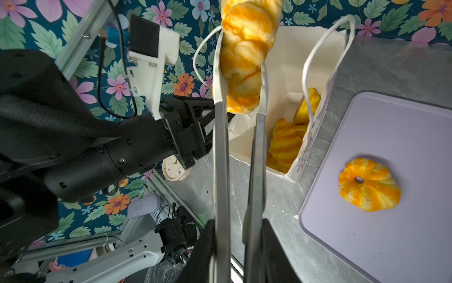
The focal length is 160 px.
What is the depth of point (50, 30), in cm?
34.6
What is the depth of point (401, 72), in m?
0.409
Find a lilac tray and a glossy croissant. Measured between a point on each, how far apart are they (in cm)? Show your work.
Lilac tray: at (394, 244), depth ≈ 33.2 cm
Glossy croissant: at (374, 195), depth ≈ 33.4 cm
Offset in the image plane ≈ 10.5 cm
Depth offset = 33.4 − 33.2 = 0.2 cm
Distance = √(offset in the image plane² + depth offset²) = √(10.5² + 0.2²) = 10.5 cm
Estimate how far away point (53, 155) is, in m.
0.115
